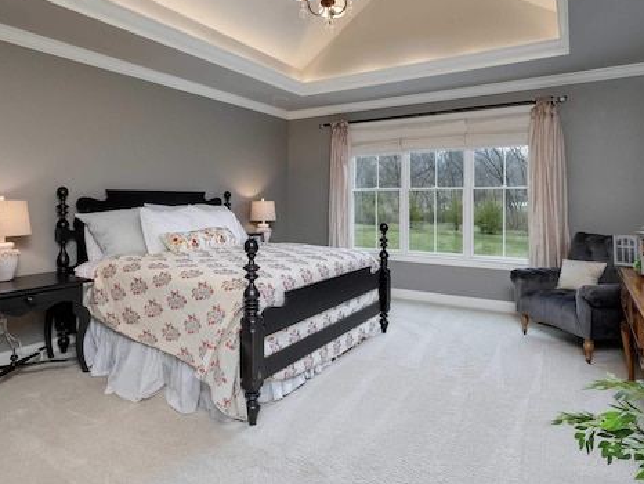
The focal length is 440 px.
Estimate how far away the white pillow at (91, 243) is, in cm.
378.3
